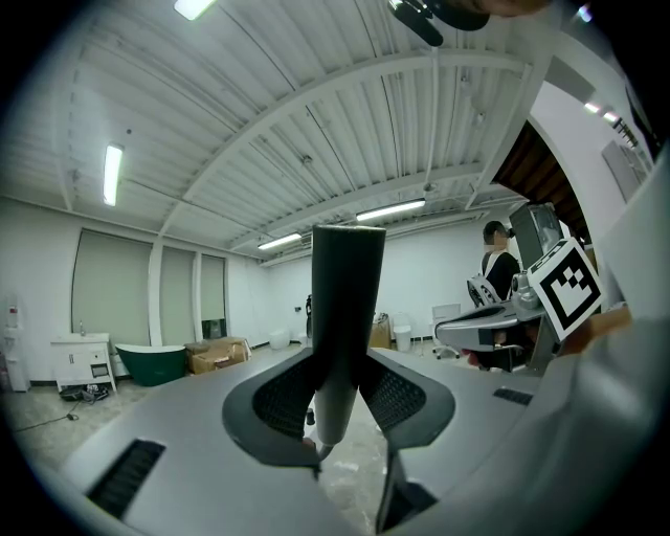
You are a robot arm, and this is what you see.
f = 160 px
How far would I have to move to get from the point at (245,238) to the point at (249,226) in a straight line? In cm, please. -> 67.9 cm
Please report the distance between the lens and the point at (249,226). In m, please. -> 2.964 m
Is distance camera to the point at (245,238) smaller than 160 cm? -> No
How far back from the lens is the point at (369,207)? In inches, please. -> 123.4 in
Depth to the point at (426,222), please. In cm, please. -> 316.8 cm
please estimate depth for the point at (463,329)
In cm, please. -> 15.5 cm
